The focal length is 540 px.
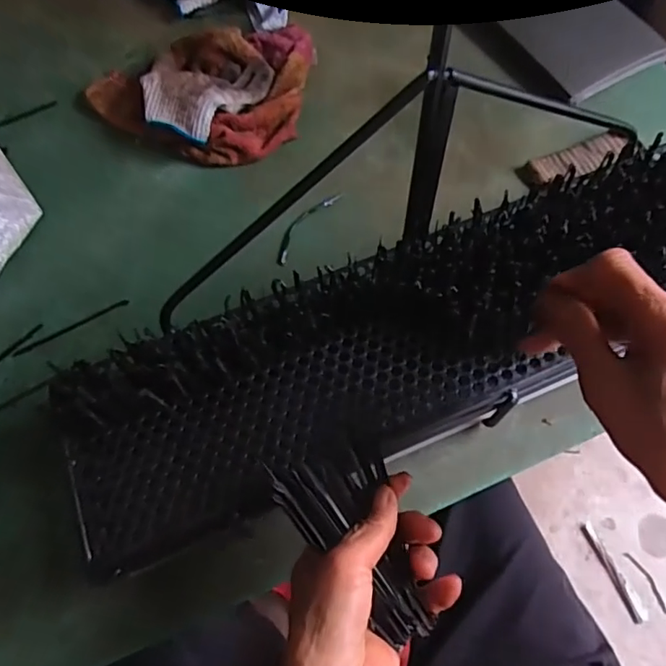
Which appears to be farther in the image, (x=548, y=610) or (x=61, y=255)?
(x=61, y=255)

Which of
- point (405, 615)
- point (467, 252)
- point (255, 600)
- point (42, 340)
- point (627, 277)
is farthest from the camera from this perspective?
point (42, 340)

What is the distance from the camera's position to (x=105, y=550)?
0.346 metres

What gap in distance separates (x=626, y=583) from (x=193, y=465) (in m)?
0.912

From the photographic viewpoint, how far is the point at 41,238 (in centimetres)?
54.0

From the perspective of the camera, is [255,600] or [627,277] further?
[255,600]

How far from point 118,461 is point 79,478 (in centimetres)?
2.7

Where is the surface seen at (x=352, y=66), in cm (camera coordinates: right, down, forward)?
(2.4, -33.6, 67.9)

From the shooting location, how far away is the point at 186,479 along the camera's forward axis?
36.0 cm

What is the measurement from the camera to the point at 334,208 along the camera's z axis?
0.564 metres

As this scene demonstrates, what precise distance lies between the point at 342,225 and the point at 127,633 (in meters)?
0.409

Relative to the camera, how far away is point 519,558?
491 millimetres

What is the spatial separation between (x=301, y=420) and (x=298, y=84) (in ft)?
1.366

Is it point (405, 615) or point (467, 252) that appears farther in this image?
point (467, 252)

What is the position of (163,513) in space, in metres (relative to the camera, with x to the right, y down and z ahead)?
(-0.111, 0.118, 0.351)

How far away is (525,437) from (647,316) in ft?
0.730

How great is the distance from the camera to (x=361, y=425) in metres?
0.373

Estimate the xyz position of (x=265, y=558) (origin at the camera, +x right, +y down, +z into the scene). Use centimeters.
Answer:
(-5.5, 18.5, 44.2)

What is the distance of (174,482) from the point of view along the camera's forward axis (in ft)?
1.177

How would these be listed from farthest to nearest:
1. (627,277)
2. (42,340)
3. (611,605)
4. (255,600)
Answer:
1. (611,605)
2. (42,340)
3. (255,600)
4. (627,277)

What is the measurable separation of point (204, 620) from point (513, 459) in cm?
27.7

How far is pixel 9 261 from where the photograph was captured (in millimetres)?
522

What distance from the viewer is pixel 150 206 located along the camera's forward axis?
558 millimetres
